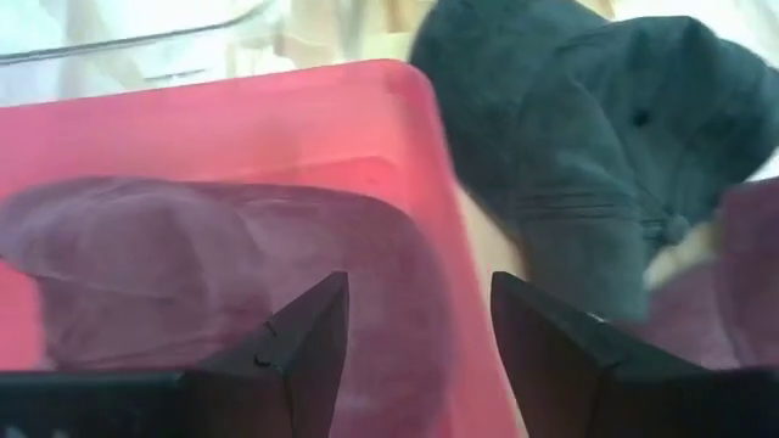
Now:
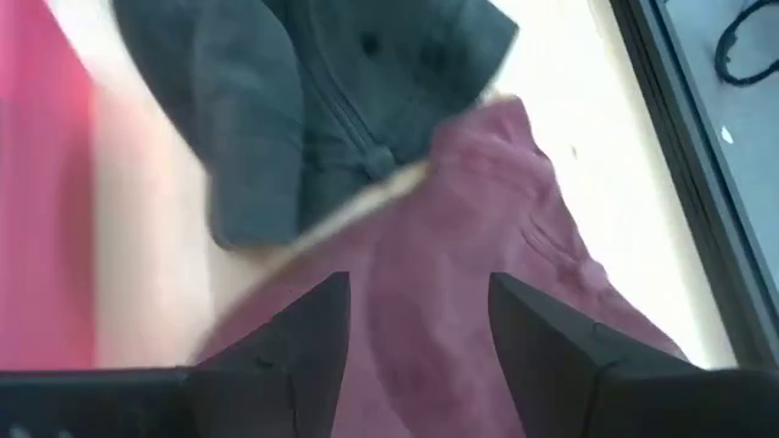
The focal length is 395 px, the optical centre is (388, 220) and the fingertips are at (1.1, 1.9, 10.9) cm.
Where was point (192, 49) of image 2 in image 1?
[508, 139]
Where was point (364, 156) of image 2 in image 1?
[663, 225]
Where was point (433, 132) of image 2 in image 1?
[722, 198]
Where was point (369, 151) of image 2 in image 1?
[668, 221]
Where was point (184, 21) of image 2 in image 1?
[494, 113]
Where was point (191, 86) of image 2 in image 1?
[507, 174]
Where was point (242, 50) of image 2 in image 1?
[581, 141]
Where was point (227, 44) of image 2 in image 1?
[563, 136]
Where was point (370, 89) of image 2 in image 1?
[643, 158]
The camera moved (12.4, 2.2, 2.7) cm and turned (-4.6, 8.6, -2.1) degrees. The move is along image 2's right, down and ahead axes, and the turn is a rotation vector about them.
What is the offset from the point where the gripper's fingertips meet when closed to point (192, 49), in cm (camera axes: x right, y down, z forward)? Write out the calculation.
Same point in image 1: (508, 139)
Lens distortion: small
With the camera's turn undone = (508, 139) rotated by (4.6, -8.6, 2.1) degrees = (451, 112)
Shift in x = 451 - 192 = 259 px
Pixels from centre = 451 - 388 = 63 px
Depth = (focal length * move right - pixels from centre * move ahead) / shift = (395 * 12.4 - 63 * 2.7) / 259 = (4898 - 170.1) / 259 = 4727.9 / 259 = 18.3 cm
Right of the camera = (x - centre x) * depth / focal length = (192 - 388) * 18.3 / 395 = -9.1 cm
Down from the camera = (y - centre y) * depth / focal length = (49 - 220) * 18.3 / 395 = -7.9 cm
From the fingertips = (right, down, depth) - fingertips = (-9.1, -7.9, 18.3) - (1.1, 1.9, 10.9) = (-10.2, -9.8, 7.4) cm
Would the fingertips close on that exact spot? no
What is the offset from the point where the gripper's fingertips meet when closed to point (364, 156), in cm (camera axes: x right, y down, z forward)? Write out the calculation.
Same point in image 1: (663, 225)
Lens distortion: small
With the camera's turn undone = (663, 225) rotated by (4.6, -8.6, 2.1) degrees = (583, 202)
Shift in x = 583 - 364 = 219 px
Pixels from centre = 583 - 388 = 195 px
Depth = (focal length * move right - pixels from centre * move ahead) / shift = (395 * 12.4 - 195 * 2.7) / 219 = (4898 - 526.5) / 219 = 4371.5 / 219 = 20.0 cm
Right of the camera = (x - centre x) * depth / focal length = (364 - 388) * 20.0 / 395 = -1.2 cm
Down from the camera = (y - centre y) * depth / focal length = (156 - 220) * 20.0 / 395 = -3.2 cm
From the fingertips = (right, down, depth) - fingertips = (-1.2, -3.2, 20.0) - (1.1, 1.9, 10.9) = (-2.3, -5.1, 9.1) cm
Would the fingertips close on that exact spot? no
